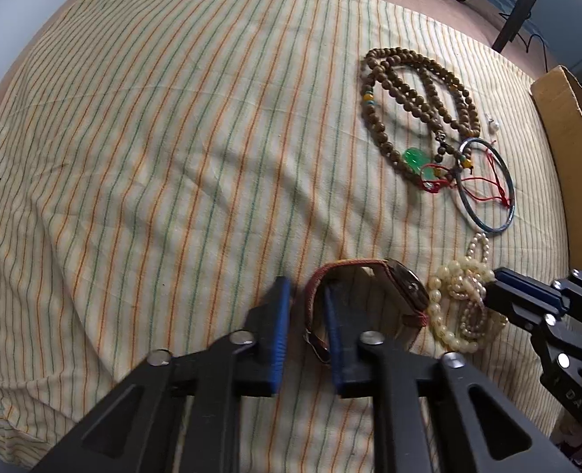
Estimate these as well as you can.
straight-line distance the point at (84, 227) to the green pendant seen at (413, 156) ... 0.187 m.
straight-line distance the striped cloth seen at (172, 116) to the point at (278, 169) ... 0.066 m.
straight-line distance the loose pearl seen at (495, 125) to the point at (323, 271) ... 0.189 m.
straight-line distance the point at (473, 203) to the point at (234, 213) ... 0.147 m.
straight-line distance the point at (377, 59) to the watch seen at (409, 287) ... 0.156 m.
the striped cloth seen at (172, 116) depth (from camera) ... 0.125 m.
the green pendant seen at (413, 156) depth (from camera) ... 0.142 m.
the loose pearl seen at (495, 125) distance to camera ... 0.158 m.
